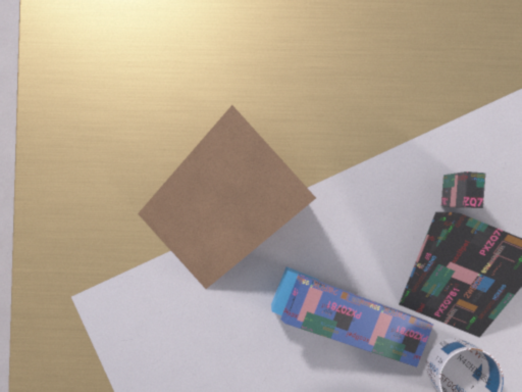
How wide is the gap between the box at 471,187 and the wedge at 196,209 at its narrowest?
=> 13.2 cm
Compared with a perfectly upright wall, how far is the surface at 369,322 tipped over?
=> 72°
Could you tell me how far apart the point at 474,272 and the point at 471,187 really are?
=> 8.1 cm
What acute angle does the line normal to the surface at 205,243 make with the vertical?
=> 39°
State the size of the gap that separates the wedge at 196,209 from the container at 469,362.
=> 18.9 cm
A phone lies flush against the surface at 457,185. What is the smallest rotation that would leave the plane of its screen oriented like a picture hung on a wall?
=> 0°
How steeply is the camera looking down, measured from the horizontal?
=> 89°
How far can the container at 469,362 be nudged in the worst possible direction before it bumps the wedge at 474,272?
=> 0.8 cm
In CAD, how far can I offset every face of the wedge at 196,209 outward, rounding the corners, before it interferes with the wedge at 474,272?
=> 12.2 cm
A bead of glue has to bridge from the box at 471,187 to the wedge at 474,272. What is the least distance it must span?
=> 0.7 cm
